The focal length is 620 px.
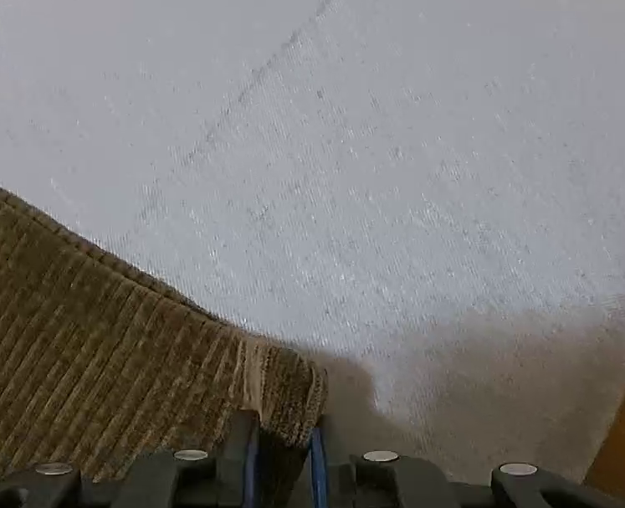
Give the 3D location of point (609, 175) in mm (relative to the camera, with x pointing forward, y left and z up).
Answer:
(226, -117, 32)

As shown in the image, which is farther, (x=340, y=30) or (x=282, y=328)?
(x=340, y=30)

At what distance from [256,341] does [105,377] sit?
0.05 metres

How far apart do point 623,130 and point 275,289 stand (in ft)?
0.52

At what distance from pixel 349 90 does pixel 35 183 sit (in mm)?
133

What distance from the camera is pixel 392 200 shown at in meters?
0.23

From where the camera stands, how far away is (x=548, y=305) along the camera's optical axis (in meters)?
0.21

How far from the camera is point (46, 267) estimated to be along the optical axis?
0.693 feet

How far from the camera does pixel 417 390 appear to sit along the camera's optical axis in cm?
19.7

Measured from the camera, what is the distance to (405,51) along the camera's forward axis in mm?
254

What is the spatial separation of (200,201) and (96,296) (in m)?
0.05

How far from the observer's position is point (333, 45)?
0.26m

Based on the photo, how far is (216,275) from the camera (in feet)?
0.71

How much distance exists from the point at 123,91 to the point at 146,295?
0.327 ft

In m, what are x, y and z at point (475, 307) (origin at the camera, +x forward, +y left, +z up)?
(0.208, -0.055, -0.018)

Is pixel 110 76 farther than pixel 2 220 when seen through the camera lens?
Yes

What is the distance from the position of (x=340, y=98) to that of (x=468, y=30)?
0.07 m

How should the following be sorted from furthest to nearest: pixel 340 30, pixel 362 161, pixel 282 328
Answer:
pixel 340 30 > pixel 362 161 > pixel 282 328

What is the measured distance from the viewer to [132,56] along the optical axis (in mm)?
261

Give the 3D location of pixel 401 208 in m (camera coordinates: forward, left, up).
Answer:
(0.224, -0.032, 0.016)

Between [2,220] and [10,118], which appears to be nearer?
[2,220]

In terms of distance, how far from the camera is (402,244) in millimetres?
218

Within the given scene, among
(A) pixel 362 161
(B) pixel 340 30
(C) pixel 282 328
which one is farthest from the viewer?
(B) pixel 340 30
